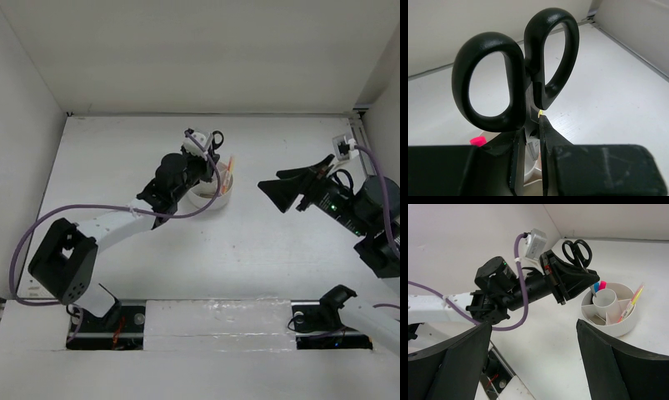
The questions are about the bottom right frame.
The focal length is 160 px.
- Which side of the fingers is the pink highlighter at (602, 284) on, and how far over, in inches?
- 7.6 inches right
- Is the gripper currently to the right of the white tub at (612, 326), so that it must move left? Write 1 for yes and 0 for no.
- 0
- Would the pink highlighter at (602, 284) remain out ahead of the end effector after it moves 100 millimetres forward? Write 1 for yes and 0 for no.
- 1
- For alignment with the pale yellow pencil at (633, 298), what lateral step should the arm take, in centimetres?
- 24.5 centimetres right
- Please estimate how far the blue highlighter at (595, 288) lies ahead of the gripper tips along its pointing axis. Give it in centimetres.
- 26.5 centimetres
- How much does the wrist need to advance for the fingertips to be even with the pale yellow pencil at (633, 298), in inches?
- 7.4 inches
